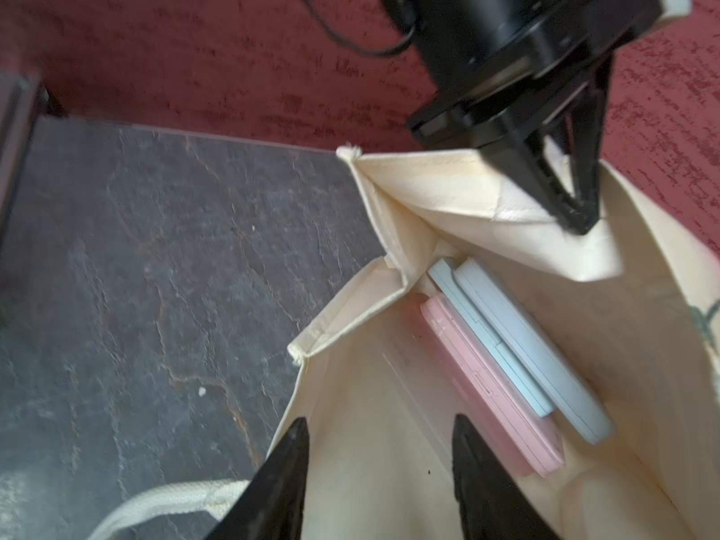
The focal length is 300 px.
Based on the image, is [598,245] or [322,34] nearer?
[598,245]

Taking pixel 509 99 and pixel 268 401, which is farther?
pixel 268 401

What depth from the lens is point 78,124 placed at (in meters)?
0.387

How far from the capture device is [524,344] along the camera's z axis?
11.76 inches

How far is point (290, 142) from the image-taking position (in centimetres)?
57.9

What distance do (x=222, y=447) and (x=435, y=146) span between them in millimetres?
282

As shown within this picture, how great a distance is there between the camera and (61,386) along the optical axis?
25.5 cm

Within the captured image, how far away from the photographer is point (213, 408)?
283mm

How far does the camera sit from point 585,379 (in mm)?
295

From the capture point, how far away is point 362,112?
1.870ft

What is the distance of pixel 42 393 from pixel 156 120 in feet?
1.265

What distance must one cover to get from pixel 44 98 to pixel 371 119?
468 mm

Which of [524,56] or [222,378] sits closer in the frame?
[524,56]

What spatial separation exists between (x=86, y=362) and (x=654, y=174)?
0.706 m

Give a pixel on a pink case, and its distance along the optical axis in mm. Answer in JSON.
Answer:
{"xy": [487, 374], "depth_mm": 327}

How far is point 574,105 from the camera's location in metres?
0.129

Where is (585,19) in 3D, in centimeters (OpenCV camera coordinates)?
(7.5, -7.8, 9.5)

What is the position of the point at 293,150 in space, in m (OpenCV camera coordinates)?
(-0.109, -0.187, 0.508)

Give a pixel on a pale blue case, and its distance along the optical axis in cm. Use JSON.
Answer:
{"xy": [537, 360], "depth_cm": 29.3}
